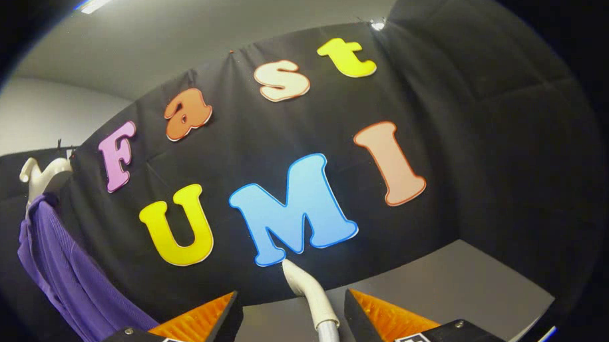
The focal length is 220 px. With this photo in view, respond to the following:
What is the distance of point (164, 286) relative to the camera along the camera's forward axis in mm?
582

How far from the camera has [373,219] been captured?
63.5cm

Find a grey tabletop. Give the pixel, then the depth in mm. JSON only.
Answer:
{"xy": [456, 279], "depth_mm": 258}

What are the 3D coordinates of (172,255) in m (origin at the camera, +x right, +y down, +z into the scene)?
(-0.471, 0.328, 0.616)

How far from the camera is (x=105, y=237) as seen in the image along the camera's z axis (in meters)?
0.595

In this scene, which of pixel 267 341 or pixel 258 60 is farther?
pixel 258 60

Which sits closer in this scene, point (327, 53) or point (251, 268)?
point (251, 268)

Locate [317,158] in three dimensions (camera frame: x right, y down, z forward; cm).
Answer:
(4.1, -4.4, 67.0)

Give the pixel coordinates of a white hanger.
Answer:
(40,175)

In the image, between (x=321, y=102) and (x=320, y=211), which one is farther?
(x=321, y=102)

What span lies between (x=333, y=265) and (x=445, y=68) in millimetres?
923

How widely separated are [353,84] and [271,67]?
327 mm

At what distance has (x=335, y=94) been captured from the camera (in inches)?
29.12

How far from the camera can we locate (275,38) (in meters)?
0.833

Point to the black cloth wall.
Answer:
[490,152]

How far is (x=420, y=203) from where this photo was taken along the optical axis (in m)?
0.645

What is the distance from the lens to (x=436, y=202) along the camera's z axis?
2.114 ft

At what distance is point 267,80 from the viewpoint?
0.768 meters

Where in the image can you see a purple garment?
[70,272]

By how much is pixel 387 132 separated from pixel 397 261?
0.492 meters

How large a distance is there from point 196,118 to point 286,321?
804mm
